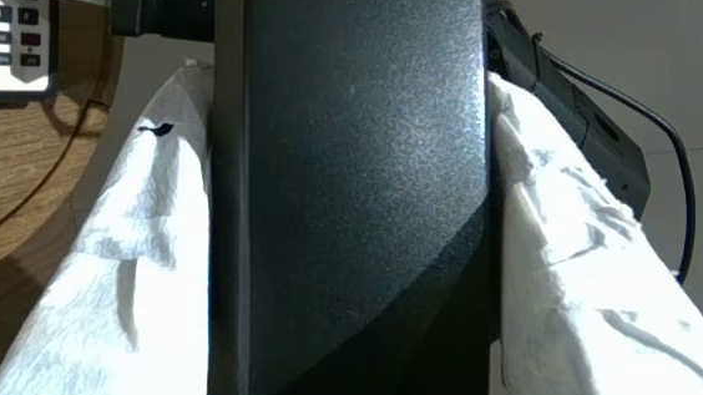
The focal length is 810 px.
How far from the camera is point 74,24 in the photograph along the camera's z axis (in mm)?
547

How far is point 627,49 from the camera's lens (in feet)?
2.747

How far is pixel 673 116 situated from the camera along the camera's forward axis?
2.723ft

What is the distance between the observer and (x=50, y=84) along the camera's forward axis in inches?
19.38

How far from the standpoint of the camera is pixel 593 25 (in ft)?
2.789

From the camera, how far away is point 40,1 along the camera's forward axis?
475 millimetres

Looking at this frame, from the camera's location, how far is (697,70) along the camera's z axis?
0.810 m

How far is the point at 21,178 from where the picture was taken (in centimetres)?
52.6

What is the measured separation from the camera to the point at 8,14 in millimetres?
459
